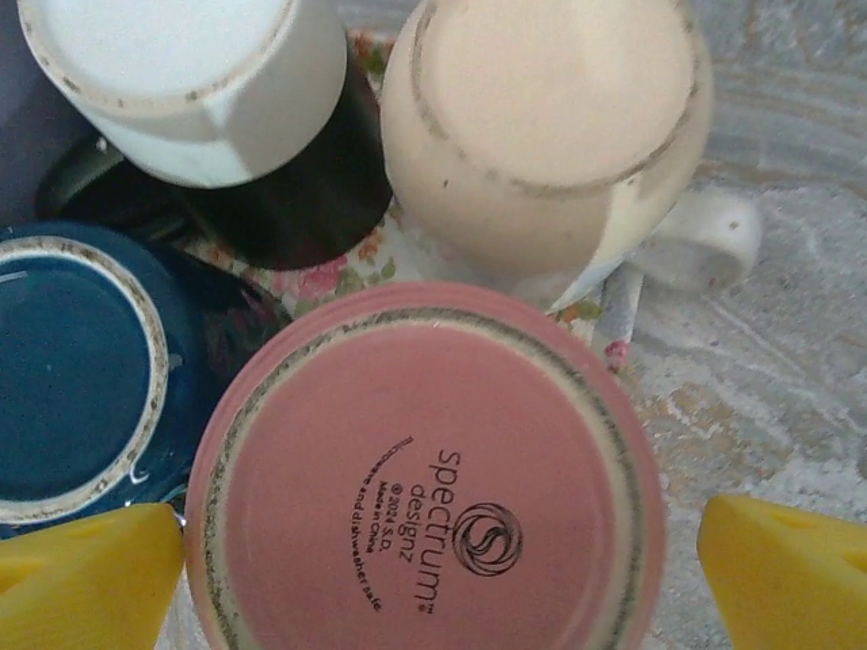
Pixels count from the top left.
Which way would a fan aimed from the upside-down pink ceramic mug located at [427, 488] at the dark blue mug located at [75, 379] push the air, right or left as seen by the camera?
A. left
B. right

A.

With x increasing rightward, is the step dx from the dark blue mug located at [75, 379] to the image centre positive?
A. no
B. yes

B.

Which fits the blank to make this true, closer to or farther from: 'the upside-down pink ceramic mug located at [427, 488] is ___ the camera than the dark blue mug located at [75, 379]'?
A. closer to
B. farther from

A.

A laser rangefinder at the camera fires one pulse that strikes both the upside-down pink ceramic mug located at [427, 488] and the dark blue mug located at [75, 379]. Does the reflection off the upside-down pink ceramic mug located at [427, 488] come back later?
A. no
B. yes

A.

